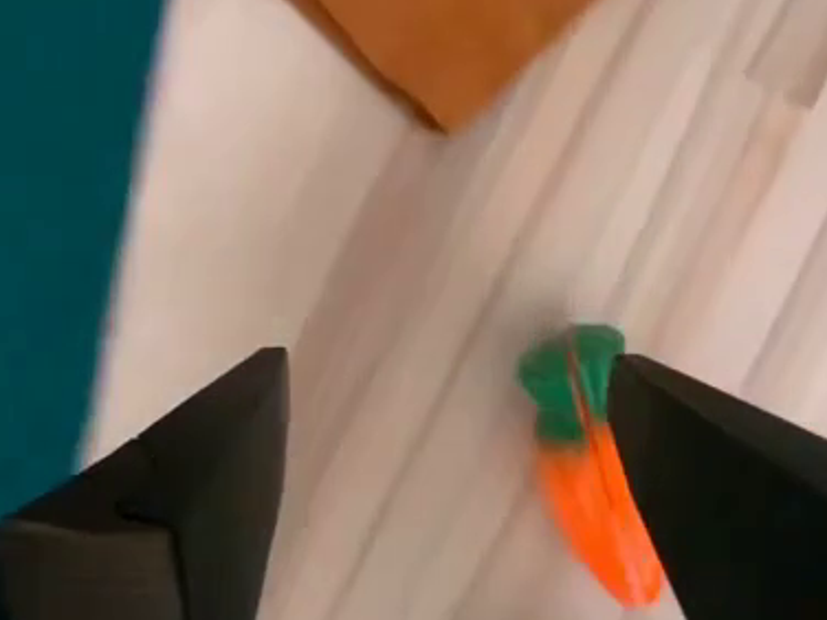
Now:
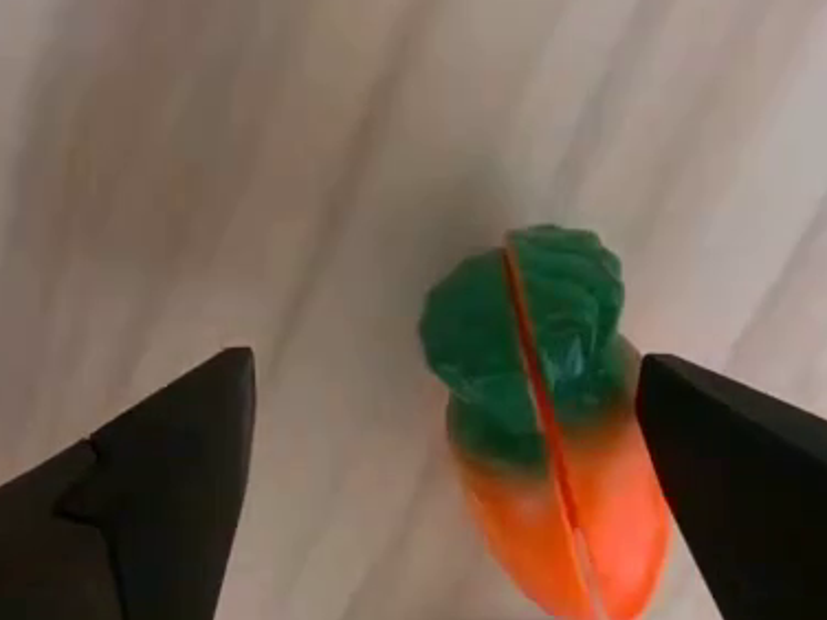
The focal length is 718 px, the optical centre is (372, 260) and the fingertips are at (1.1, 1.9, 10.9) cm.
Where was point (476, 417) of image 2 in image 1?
[550, 417]
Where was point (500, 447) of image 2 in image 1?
[562, 431]
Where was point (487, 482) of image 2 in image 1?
[556, 457]
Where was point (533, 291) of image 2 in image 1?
[579, 349]
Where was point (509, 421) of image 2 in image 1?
[565, 413]
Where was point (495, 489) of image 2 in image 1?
[560, 461]
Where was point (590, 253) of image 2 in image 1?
[613, 336]
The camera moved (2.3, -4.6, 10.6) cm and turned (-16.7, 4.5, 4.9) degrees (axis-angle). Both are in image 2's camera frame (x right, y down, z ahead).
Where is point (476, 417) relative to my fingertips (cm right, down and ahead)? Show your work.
In image 1: (550, 417)
Lens distortion: small
Corrected for the turn = (550, 417) rotated by (16.7, -4.5, -4.9) degrees = (492, 192)
Parallax in y = 192 - 417 = -225 px
Pixels from centre = 192 - 260 = -68 px
Depth = (focal length × move down - pixels from centre × move ahead) / parallax = (718 × (-4.6) - (-68) × 10.6) / (-225) = (-3302.8 - (-720.8)) / (-225) = -2582 / (-225) = 11.5 cm
Right of the camera = (x - centre x) × depth / focal length = (476 - 372) × 11.5 / 718 = 1.7 cm
Down from the camera = (y - centre y) × depth / focal length = (417 - 260) × 11.5 / 718 = 2.5 cm
Offset = (right, down, depth) - fingertips = (1.7, 2.5, 11.5) - (1.1, 1.9, 10.9) = (0.6, 0.6, 0.6) cm
Between the fingers? yes
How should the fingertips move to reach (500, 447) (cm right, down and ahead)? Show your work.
In image 1: (562, 431)
Lens distortion: small
Corrected for the turn = (562, 431) rotated by (16.7, -4.5, -4.9) degrees = (503, 204)
Parallax in y = 204 - 447 = -243 px
Pixels from centre = 204 - 260 = -56 px
Depth = (focal length × move down - pixels from centre × move ahead) / parallax = (718 × (-4.6) - (-56) × 10.6) / (-243) = (-3302.8 - (-593.6)) / (-243) = -2709.2 / (-243) = 11.1 cm
Right of the camera = (x - centre x) × depth / focal length = (500 - 372) × 11.1 / 718 = 2.0 cm
Down from the camera = (y - centre y) × depth / focal length = (447 - 260) × 11.1 / 718 = 2.9 cm
Offset = (right, down, depth) - fingertips = (2.0, 2.9, 11.1) - (1.1, 1.9, 10.9) = (0.9, 1.0, 0.2) cm
Between the fingers? maybe
